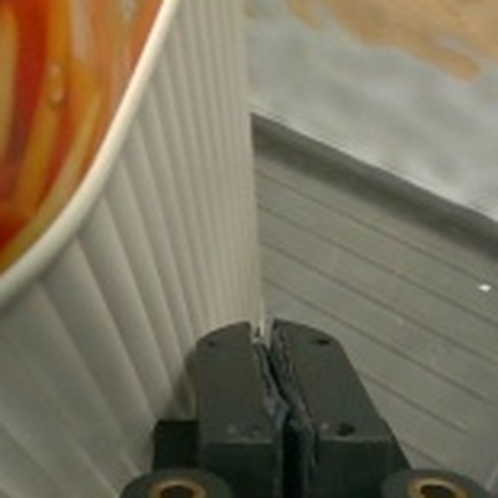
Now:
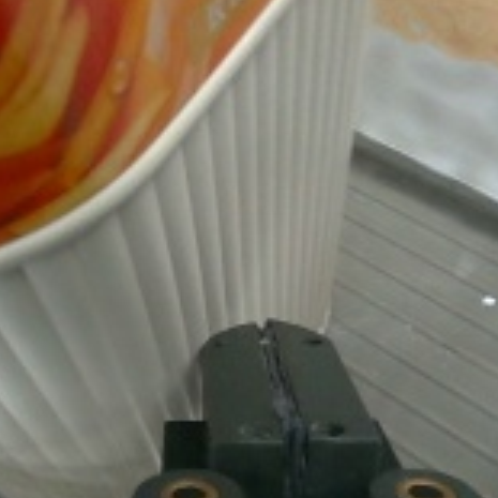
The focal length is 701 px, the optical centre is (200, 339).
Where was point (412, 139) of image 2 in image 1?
[336, 130]
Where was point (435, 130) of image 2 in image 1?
[355, 119]
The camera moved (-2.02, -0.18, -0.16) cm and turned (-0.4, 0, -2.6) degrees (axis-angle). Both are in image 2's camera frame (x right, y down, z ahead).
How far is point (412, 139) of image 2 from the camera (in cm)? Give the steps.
Same point in image 1: (336, 130)
Lens distortion: small
Without the rotation = (336, 130) rotated by (0.4, 0, 2.6) degrees = (346, 131)
Disparity in x = 346 − 412 = -66 px
Pixels from centre = 346 − 200 = 146 px
Depth = (focal length × move right − pixels from centre × move ahead) / disparity = (701 × (-2.02) − 146 × (-0.16)) / (-66) = (-1416.02 − (-23.36)) / (-66) = -1392.66 / (-66) = 21.1 cm
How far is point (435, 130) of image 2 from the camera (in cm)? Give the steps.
Same point in image 1: (355, 119)
Lens distortion: small
Without the rotation = (355, 119) rotated by (0.4, 0, 2.6) degrees = (365, 121)
Disparity in x = 365 − 435 = -70 px
Pixels from centre = 365 − 200 = 165 px
Depth = (focal length × move right − pixels from centre × move ahead) / disparity = (701 × (-2.02) − 165 × (-0.16)) / (-70) = (-1416.02 − (-26.4)) / (-70) = -1389.62 / (-70) = 19.9 cm
